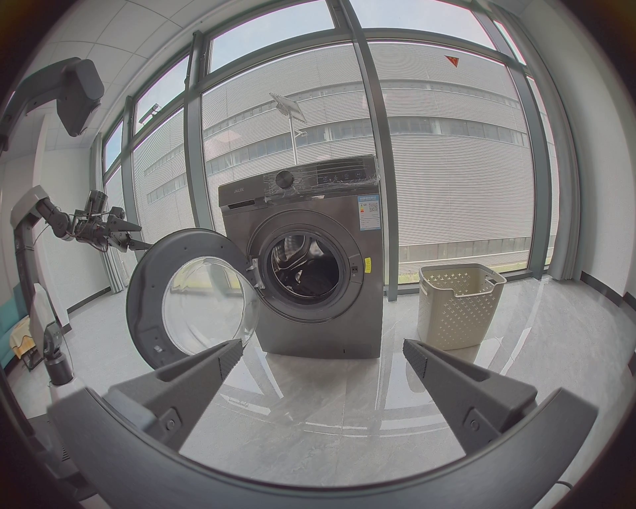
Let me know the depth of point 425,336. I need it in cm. 68.1 cm
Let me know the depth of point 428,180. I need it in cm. 95.6 cm
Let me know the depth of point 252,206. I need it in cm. 58.0 cm
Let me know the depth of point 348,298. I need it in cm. 62.4 cm
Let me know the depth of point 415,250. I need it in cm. 113.5 cm
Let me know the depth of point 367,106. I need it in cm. 93.3 cm
